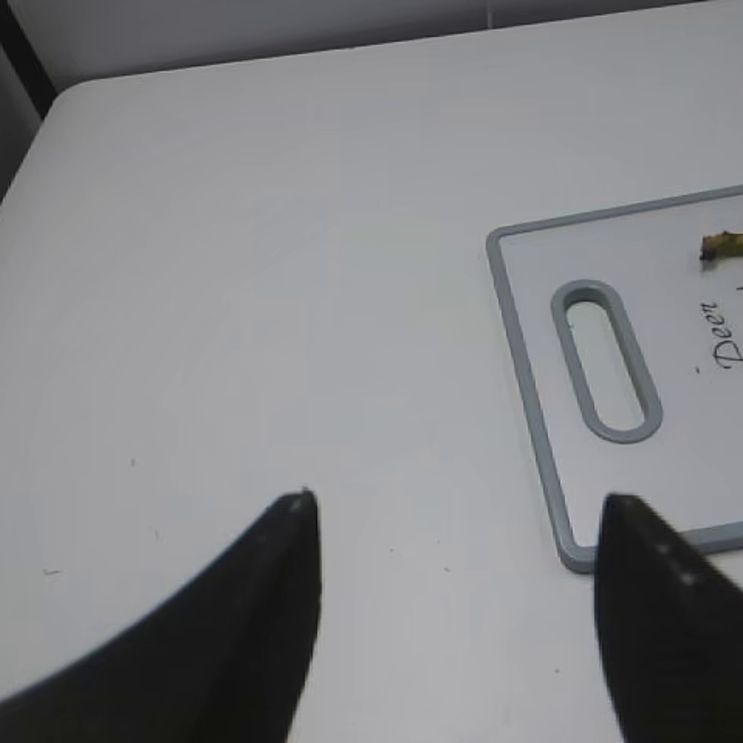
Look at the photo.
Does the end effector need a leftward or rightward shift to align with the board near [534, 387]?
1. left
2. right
2. right
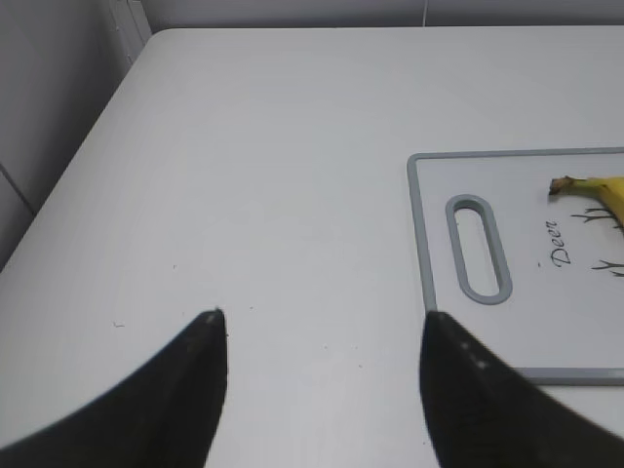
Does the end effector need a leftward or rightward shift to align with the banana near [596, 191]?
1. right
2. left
1. right
